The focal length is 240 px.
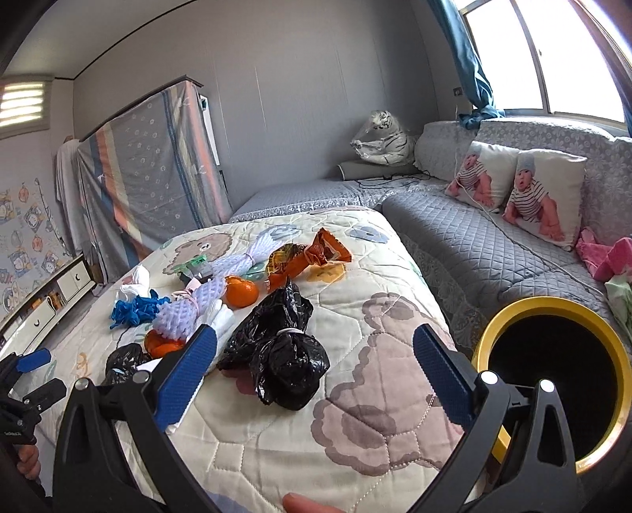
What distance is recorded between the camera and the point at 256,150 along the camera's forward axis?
211.1 cm

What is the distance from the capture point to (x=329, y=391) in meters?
0.185

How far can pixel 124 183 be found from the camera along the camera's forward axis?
5.317ft

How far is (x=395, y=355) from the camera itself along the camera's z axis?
211 millimetres

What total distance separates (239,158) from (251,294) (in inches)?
84.57

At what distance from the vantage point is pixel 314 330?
260mm

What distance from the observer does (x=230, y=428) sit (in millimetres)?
157

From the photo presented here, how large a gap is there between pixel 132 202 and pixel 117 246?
1.751ft

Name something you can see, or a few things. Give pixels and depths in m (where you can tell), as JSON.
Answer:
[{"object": "grey quilted sofa", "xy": [486, 245], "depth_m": 0.614}, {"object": "yellow-rimmed black bin", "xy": [553, 367]}, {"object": "white cabinet", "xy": [51, 299]}]

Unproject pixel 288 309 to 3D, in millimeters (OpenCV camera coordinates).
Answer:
(-28, 53, 237)

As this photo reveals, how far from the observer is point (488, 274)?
50.5 cm

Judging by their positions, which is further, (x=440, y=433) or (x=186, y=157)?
(x=186, y=157)

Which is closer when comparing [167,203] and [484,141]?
[484,141]

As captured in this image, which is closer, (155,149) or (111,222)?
(155,149)

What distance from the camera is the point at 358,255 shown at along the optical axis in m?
0.401

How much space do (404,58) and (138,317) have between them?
2.811 meters

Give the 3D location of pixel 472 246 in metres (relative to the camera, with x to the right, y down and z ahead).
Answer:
(0.468, -0.031, 0.617)

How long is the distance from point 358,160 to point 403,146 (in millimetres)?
434
